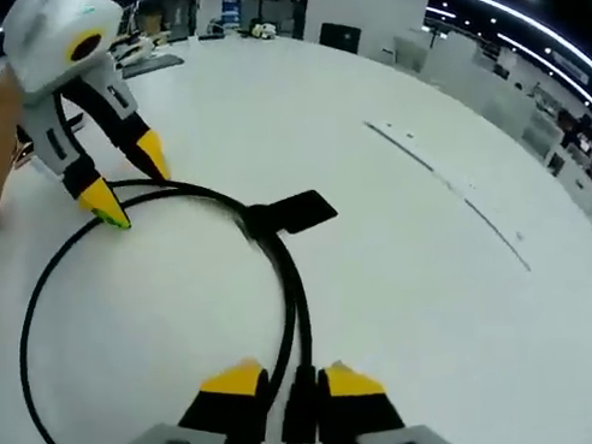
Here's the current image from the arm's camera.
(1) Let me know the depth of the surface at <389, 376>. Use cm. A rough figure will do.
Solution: 12 cm
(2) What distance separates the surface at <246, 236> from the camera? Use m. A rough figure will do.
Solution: 0.18 m
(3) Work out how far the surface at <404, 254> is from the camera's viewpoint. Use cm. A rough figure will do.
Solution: 18 cm
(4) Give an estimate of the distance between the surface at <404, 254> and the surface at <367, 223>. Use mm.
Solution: 39 mm
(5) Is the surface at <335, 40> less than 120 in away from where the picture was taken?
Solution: yes
